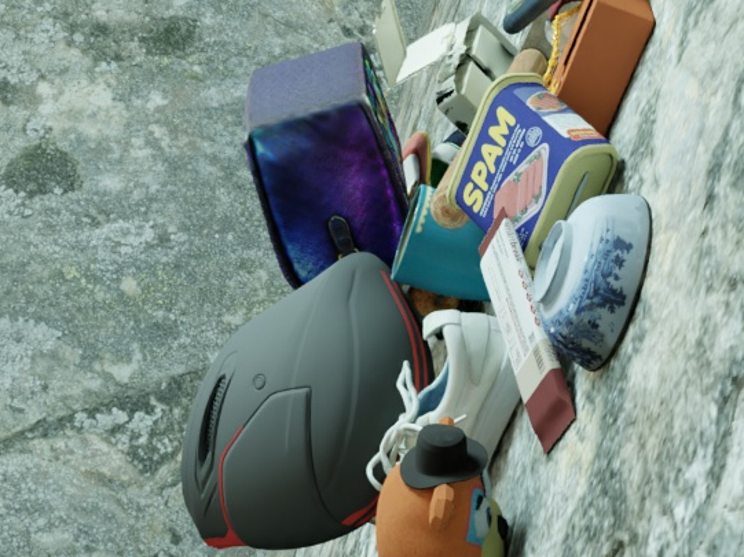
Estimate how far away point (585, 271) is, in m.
0.76
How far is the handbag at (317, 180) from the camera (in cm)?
118.1
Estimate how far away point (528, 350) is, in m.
0.83
